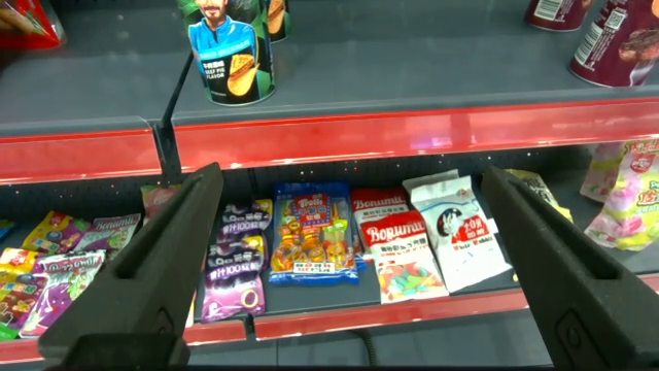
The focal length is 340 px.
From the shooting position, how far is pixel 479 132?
30.5cm

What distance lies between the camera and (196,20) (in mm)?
255

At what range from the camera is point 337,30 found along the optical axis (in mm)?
420

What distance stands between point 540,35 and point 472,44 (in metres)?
0.094

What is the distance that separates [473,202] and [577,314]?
2.179 feet

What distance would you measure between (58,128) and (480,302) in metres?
0.658

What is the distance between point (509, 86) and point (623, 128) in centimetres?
11.6

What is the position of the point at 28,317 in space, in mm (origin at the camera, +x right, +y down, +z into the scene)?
(-518, 217, 591)

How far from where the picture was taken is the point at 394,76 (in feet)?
1.093

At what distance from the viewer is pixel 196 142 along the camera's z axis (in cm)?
28.8

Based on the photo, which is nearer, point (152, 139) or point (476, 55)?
point (152, 139)

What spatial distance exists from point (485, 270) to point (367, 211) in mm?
253

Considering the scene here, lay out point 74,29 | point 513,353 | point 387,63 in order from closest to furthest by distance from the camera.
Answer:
point 387,63
point 74,29
point 513,353

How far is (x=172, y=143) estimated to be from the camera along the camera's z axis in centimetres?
30.0

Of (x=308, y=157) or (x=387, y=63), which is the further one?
(x=387, y=63)

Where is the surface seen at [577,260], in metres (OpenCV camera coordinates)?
(0.066, 0.018, 0.090)

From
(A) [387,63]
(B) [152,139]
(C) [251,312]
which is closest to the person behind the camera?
(B) [152,139]

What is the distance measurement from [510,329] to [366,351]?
421mm

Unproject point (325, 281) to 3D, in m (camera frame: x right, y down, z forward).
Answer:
(-0.004, 0.164, 0.622)

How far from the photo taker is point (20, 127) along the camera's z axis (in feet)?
0.930

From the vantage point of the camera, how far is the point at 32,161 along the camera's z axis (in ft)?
0.948

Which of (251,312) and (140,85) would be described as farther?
(251,312)

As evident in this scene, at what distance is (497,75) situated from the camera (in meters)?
0.332
